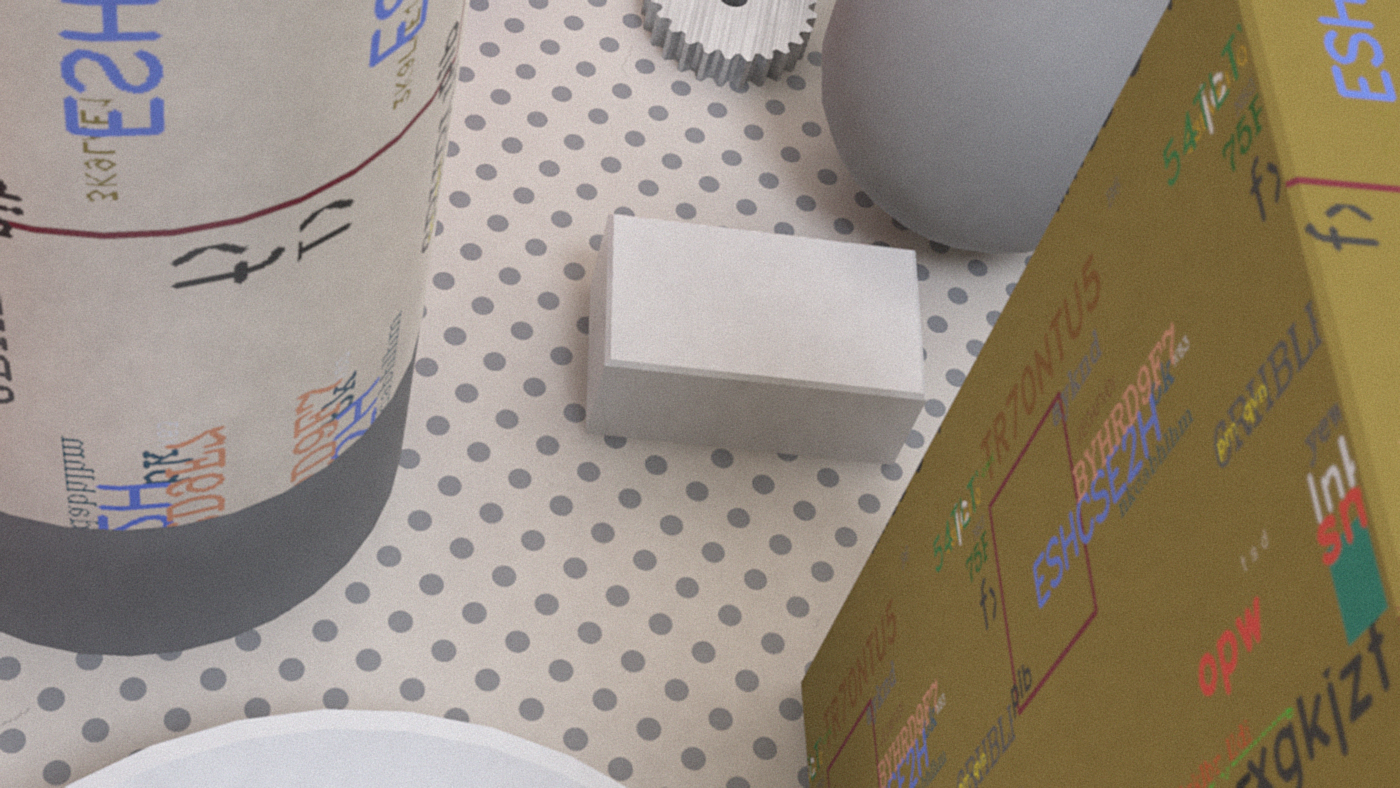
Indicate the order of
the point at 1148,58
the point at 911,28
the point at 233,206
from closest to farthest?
1. the point at 1148,58
2. the point at 233,206
3. the point at 911,28

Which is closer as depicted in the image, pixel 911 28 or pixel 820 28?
pixel 911 28

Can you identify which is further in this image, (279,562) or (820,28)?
(820,28)

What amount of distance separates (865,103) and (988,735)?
14.7cm

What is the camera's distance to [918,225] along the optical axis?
37.9 centimetres

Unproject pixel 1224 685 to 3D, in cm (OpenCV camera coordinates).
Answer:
(4.8, 2.7, 19.0)

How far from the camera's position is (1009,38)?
0.35 metres

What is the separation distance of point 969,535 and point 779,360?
0.09 metres

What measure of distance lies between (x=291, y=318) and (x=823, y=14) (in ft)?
0.64

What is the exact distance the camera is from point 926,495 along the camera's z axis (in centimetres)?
28.3

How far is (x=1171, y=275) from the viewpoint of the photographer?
0.21m

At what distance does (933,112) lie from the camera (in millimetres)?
357

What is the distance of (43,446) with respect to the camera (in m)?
0.27

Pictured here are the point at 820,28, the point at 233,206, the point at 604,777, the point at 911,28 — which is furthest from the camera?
the point at 820,28

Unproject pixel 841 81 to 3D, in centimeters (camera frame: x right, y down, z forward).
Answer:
(2.5, -5.6, 37.1)

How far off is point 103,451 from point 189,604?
47 mm

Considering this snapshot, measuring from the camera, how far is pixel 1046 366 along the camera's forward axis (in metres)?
0.24

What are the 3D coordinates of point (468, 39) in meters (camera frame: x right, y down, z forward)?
(-0.045, -0.069, 0.408)

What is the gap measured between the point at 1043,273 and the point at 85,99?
0.356 ft

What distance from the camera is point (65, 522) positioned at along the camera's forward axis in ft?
0.95

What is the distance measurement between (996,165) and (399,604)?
0.411ft

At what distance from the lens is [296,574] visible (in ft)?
1.07

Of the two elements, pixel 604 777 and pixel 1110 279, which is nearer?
pixel 1110 279
